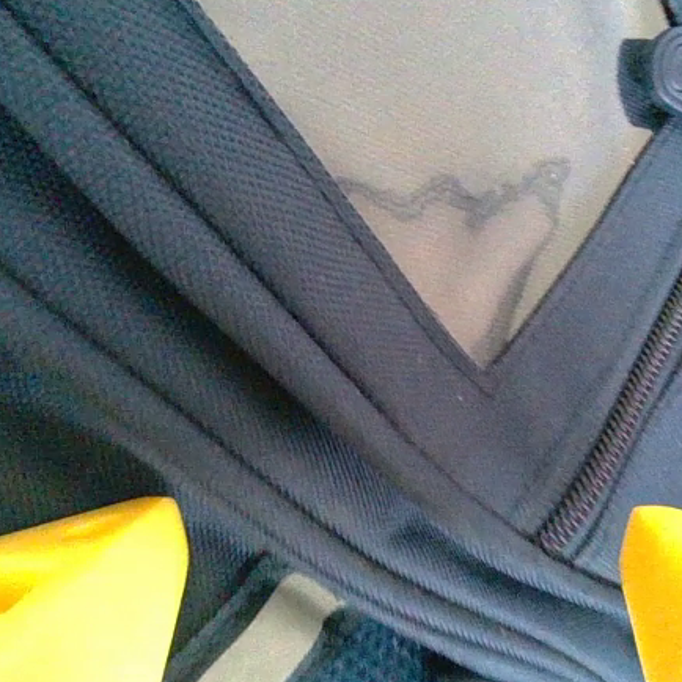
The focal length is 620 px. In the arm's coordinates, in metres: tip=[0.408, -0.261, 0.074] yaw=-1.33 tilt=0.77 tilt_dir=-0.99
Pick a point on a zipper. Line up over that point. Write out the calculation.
Zipper: at (681, 57)
Where the gripper would land: (354, 541)
Error right in the image ≈ 0.088 m
Error up in the image ≈ 0.086 m
Image right, in the arm's axes = (cos(yaw), sin(yaw)) = (cos(-1.33), sin(-1.33)) = (0.238, -0.971)
Image up, in the arm's axes = (-sin(yaw), cos(yaw)) = (0.971, 0.238)
Move = error right × image right + error up × image up = 0.088 × (0.238, -0.971) + 0.086 × (0.971, 0.238) = (0.104, -0.065) m
Goal = tip + move = (0.408, -0.261) + (0.104, -0.065) = (0.512, -0.326) m
Distance to move = √(0.104² + (-0.065)²) = 0.123 m
Already lined up (within 0.02 m)? 0.123 ≥ 0.02, so no
